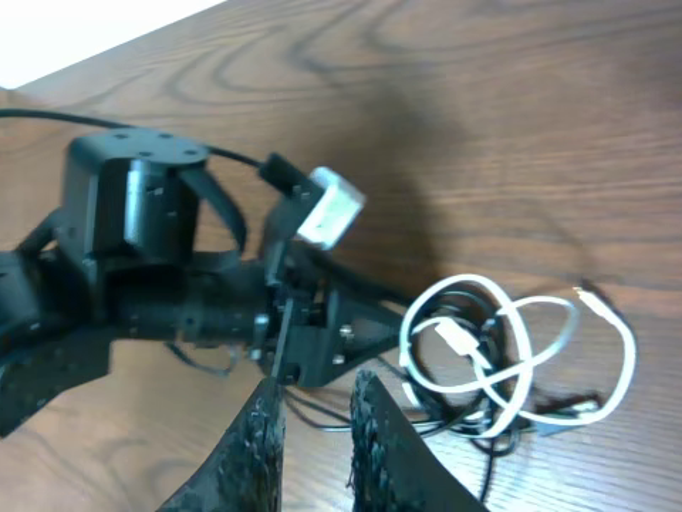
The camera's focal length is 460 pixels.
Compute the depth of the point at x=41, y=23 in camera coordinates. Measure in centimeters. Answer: Approximately 64.1 centimeters.
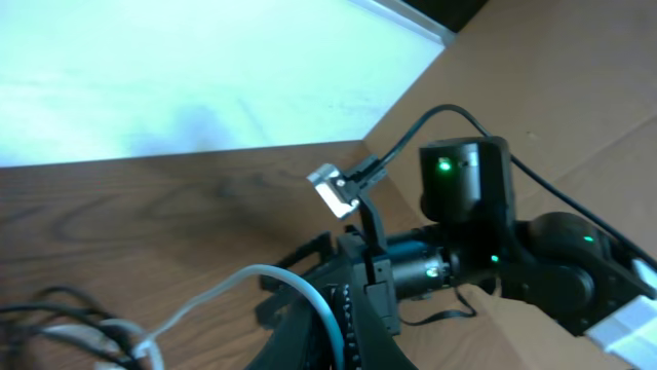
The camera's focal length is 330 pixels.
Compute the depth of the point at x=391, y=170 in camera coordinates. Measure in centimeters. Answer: Approximately 101.4 centimeters.
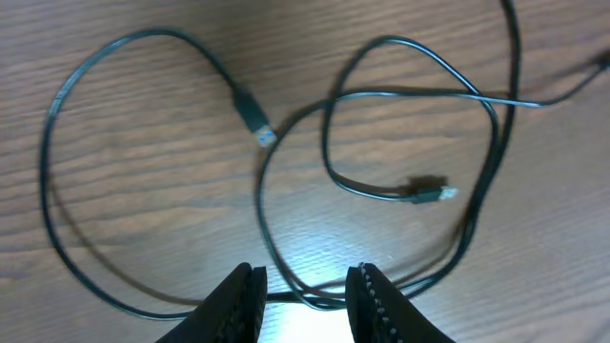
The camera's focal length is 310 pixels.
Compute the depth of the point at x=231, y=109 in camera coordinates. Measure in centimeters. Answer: Approximately 22.7 centimeters.
